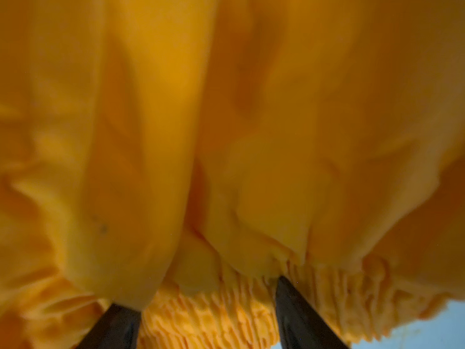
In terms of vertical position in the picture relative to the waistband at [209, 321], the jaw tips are further up.
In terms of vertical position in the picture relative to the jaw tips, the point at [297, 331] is further down.
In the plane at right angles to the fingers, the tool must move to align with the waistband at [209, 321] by 0.3 centimeters to the right and 1.6 centimeters down.
